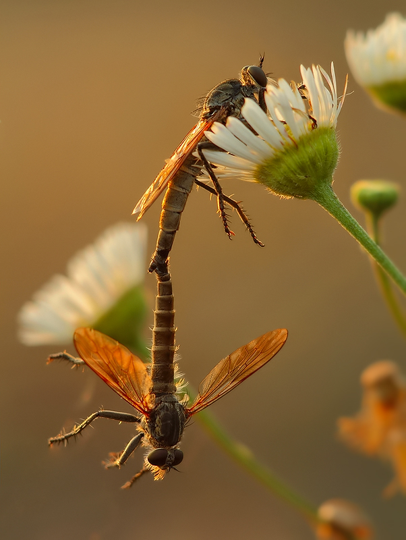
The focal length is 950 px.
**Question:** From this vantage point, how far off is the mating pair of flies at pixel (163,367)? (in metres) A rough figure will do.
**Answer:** I'd estimate 0.08 metres.

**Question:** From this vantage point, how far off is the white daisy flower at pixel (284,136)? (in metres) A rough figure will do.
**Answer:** I'd estimate 0.07 metres.

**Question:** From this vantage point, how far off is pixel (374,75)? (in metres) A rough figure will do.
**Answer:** I'd estimate 0.08 metres.

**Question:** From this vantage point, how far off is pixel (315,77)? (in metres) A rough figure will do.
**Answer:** I'd estimate 0.07 metres.

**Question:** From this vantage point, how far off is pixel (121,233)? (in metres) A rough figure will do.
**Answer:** I'd estimate 0.10 metres.

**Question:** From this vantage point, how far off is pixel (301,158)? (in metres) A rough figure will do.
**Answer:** I'd estimate 0.07 metres.

